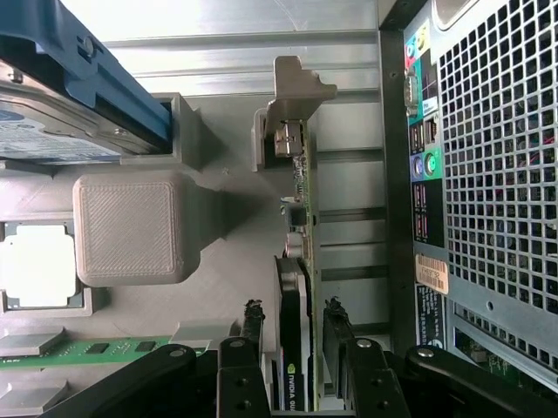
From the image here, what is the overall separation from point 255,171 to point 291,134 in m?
0.083

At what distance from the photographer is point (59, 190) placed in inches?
8.60

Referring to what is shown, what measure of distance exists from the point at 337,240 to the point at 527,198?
12.4cm

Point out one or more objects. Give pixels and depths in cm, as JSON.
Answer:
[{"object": "flat green circuit-board gpu", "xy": [301, 219], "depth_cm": 15.0}]

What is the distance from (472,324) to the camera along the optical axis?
0.619 ft

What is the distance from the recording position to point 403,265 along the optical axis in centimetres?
21.8

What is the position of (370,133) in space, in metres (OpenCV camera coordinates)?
(0.062, -0.053, 0.231)

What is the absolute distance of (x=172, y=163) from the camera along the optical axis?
0.187 metres

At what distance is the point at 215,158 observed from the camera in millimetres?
224

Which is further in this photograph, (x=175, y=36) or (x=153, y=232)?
(x=175, y=36)

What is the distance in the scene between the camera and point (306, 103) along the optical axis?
0.364 ft

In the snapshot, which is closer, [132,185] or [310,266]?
[132,185]

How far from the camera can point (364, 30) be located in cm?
22.8

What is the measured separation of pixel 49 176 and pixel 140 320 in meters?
0.110

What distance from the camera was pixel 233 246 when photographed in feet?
0.741

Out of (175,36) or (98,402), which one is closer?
(98,402)

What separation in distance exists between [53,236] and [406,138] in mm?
224

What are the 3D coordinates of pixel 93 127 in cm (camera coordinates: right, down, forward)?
(-6.9, -3.2, 12.8)
